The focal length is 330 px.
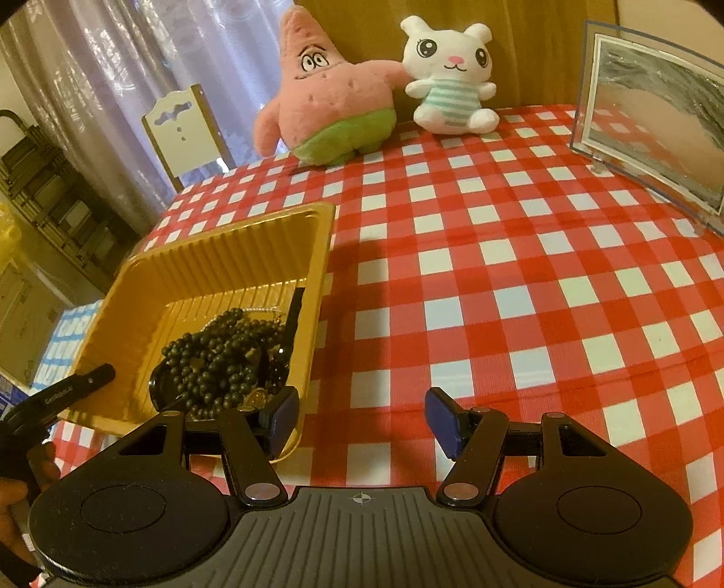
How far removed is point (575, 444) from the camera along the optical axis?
0.228ft

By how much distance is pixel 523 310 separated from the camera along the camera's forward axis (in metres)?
0.228

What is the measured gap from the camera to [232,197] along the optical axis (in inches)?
19.23

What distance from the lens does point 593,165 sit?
0.299 m

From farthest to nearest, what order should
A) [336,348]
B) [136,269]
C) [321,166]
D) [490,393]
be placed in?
[321,166] → [136,269] → [336,348] → [490,393]

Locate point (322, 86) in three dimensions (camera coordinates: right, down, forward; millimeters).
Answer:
(-47, -280, 353)

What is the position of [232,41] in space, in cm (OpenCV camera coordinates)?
(-51.4, -108.7, 96.3)

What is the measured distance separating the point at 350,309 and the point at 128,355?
0.248 metres

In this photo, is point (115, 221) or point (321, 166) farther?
point (115, 221)

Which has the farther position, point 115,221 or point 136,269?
point 115,221

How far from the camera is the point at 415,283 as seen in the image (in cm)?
27.5

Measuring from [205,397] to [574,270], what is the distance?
0.976 ft

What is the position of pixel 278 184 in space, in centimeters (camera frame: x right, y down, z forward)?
(-12.1, -18.8, 46.6)

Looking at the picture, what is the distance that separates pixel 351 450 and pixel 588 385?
0.160m

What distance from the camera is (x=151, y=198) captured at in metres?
1.573

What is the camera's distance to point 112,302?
29.8 cm

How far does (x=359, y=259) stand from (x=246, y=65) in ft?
4.261

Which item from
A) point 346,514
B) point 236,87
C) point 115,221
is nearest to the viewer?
point 346,514

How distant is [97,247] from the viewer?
1.614 metres

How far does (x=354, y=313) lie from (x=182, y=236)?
0.348 m

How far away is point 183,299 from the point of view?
0.355 meters

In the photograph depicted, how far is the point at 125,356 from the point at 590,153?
568 mm

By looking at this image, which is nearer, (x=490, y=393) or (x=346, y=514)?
(x=346, y=514)
